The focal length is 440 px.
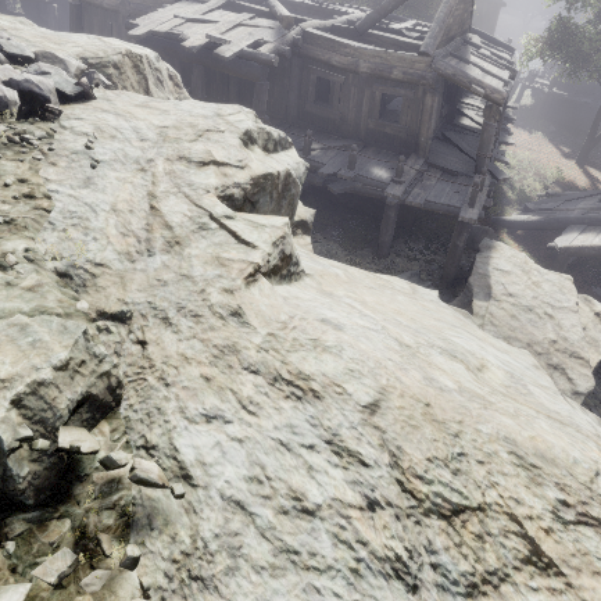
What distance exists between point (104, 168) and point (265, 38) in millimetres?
10918

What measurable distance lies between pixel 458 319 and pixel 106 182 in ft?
12.0

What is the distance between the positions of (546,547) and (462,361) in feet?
4.26

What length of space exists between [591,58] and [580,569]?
981 inches

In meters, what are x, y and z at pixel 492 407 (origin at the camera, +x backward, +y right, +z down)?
(-2.69, 1.17, 0.63)

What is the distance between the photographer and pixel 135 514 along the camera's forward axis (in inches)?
84.9

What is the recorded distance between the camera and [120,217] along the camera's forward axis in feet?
12.6

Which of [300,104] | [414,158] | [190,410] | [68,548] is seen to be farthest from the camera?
[300,104]

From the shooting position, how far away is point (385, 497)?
2197mm

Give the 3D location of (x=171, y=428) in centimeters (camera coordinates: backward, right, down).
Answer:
(-244, -65, 64)

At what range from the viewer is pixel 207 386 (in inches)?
104

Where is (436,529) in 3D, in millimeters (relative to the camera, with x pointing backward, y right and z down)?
(-2132, 636, 1038)

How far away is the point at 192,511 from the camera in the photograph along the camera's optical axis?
2.16 meters

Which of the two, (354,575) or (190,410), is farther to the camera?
(190,410)

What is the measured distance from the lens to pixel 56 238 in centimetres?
349

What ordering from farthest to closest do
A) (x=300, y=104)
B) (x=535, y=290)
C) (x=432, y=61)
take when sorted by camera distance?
(x=300, y=104)
(x=432, y=61)
(x=535, y=290)

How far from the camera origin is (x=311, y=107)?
14852mm

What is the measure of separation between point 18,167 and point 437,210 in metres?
10.7

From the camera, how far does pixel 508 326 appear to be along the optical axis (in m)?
10.1

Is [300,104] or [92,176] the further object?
[300,104]

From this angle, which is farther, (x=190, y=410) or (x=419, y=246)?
(x=419, y=246)

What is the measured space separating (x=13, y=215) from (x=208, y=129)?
8.48 feet

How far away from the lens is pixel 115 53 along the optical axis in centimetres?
763
